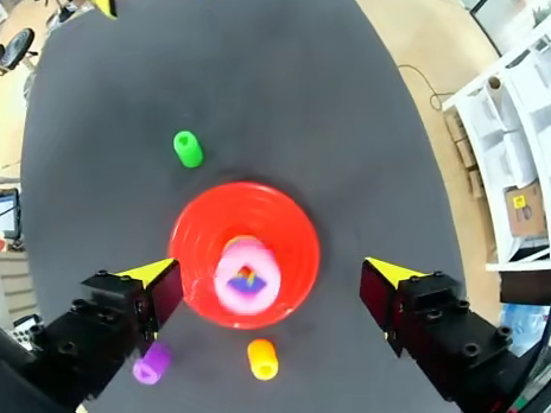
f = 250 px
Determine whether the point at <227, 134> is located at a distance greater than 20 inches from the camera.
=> nope
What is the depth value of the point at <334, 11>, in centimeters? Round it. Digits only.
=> 36
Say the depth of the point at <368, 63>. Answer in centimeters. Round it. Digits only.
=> 35
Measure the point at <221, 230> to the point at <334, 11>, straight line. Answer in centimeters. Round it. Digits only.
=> 44
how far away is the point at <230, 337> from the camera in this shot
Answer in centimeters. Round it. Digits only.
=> 28
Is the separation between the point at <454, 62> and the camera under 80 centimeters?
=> nope
